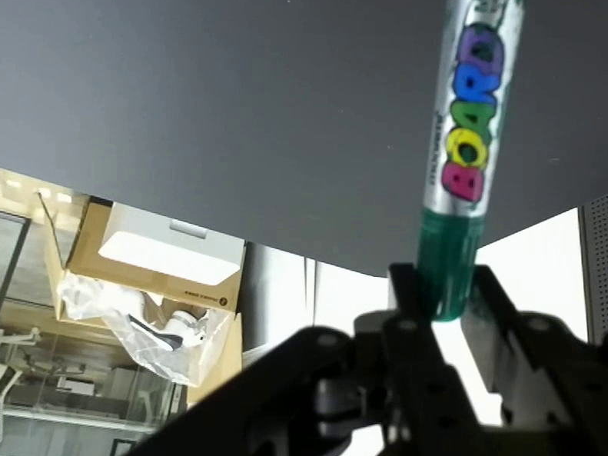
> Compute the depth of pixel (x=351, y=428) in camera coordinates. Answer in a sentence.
Its depth is about 4.8 inches.
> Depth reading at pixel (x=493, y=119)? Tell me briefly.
Approximately 5.0 inches.
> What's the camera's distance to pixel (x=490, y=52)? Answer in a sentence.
Its depth is about 4.7 inches.
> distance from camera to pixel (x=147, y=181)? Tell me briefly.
About 23.5 inches from the camera.
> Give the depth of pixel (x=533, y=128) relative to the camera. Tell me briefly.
17.0 inches or so.
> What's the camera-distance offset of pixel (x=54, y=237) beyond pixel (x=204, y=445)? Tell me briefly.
Around 78.1 inches deeper.
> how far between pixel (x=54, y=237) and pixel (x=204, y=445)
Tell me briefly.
About 85.3 inches.
